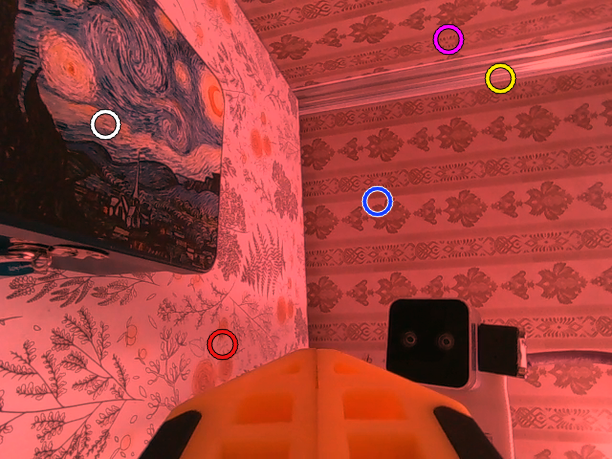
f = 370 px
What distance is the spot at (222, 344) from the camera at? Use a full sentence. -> The depth of the spot at (222, 344) is 37 cm.
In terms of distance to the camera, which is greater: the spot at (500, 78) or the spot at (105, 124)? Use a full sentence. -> For the spot at (500, 78) versus the spot at (105, 124), the deeper object is the spot at (500, 78).
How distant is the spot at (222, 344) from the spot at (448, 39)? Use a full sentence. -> The estimated distance from the spot at (222, 344) to the spot at (448, 39) is 60 cm.
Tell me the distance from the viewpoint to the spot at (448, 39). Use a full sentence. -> The camera sees the spot at (448, 39) at a depth of 63 cm.
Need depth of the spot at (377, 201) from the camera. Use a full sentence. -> By my estimate, the spot at (377, 201) is 72 cm from the camera.
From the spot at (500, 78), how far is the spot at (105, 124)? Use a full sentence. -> A string stretched from the spot at (500, 78) to the spot at (105, 124) would measure 73 cm.
